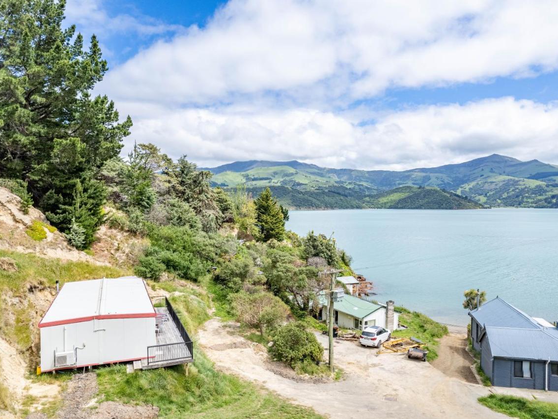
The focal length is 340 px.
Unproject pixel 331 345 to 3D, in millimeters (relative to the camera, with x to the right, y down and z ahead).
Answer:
(3172, 8139, 20472)

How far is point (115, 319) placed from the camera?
43.2 ft

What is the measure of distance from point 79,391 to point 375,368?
17.9 metres

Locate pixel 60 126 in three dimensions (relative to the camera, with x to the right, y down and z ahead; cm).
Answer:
(-1548, -586, 2452)

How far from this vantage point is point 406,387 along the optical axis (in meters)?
19.7

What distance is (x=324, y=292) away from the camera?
33.4 meters

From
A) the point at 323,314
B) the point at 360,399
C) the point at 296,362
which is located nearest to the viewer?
the point at 360,399

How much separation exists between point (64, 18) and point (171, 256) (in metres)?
19.6

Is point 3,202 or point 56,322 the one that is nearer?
point 56,322

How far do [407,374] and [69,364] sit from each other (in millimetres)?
19057

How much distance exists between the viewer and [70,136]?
24215 millimetres

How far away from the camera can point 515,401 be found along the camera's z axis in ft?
58.0

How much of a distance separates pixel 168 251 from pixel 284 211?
46.1 metres

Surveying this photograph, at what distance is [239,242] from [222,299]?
15494 mm

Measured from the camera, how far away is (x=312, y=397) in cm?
1620

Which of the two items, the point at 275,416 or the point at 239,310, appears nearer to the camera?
the point at 275,416

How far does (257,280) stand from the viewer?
32247 millimetres

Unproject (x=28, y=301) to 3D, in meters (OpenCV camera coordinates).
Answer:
(-11.57, 4.25, 16.01)

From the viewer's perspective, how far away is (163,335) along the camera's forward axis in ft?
51.3

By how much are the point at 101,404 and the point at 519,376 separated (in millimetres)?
22469

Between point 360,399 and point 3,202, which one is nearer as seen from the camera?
point 360,399

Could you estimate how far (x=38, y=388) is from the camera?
1165cm

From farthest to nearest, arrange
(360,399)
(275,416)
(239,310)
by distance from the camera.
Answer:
(239,310)
(360,399)
(275,416)
